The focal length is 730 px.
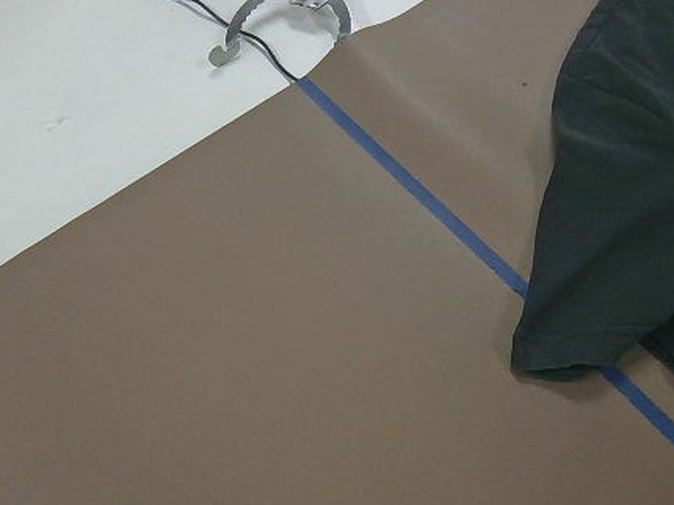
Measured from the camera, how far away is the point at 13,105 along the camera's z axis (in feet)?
2.325

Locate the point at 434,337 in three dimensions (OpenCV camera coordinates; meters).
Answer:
(0.060, 0.052, 0.442)

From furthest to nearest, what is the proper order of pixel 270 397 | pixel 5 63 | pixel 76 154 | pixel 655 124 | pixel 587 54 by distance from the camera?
pixel 5 63 > pixel 76 154 > pixel 587 54 > pixel 655 124 > pixel 270 397

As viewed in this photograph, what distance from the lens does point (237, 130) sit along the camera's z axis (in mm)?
535

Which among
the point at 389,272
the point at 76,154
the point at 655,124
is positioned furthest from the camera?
the point at 76,154

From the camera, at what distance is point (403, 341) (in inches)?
17.41

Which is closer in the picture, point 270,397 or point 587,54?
point 270,397

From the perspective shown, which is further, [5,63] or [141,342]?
[5,63]

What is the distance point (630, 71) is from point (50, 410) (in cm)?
45.3

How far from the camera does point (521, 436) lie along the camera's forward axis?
40.7 cm

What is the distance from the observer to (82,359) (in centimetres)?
45.6

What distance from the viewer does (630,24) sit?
0.547 meters

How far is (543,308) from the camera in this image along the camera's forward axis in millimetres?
436

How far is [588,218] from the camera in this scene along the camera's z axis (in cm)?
46.8

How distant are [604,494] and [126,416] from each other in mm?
275

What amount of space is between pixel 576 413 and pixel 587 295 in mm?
73

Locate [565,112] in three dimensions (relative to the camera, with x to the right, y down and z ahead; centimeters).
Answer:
(16.2, -10.0, 51.5)

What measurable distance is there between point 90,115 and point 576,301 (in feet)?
1.585

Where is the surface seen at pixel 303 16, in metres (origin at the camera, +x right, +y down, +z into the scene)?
(-0.034, -0.237, 0.738)

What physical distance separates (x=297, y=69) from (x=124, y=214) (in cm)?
26.9

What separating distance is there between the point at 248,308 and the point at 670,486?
264mm

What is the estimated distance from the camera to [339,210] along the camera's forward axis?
0.493 metres
